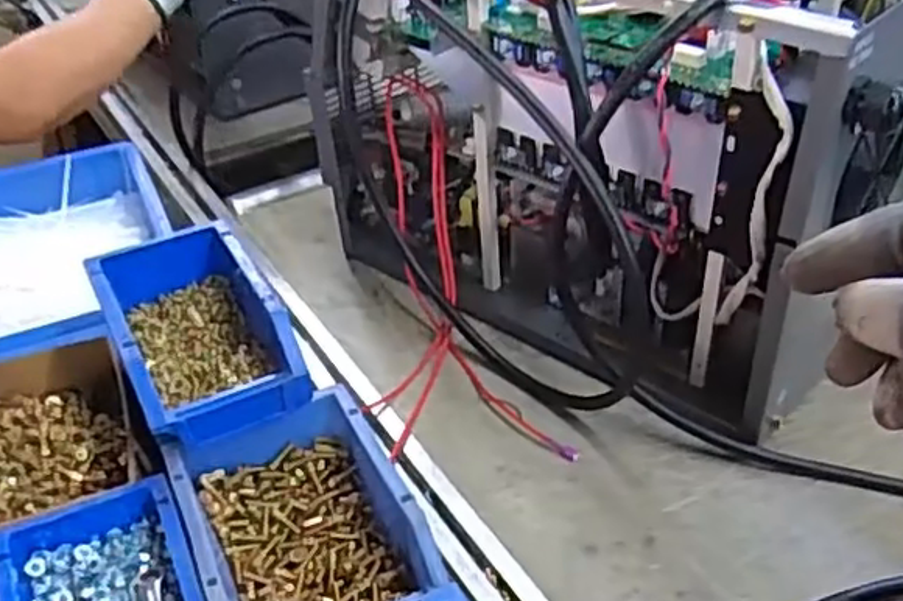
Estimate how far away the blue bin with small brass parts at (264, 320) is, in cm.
60.5
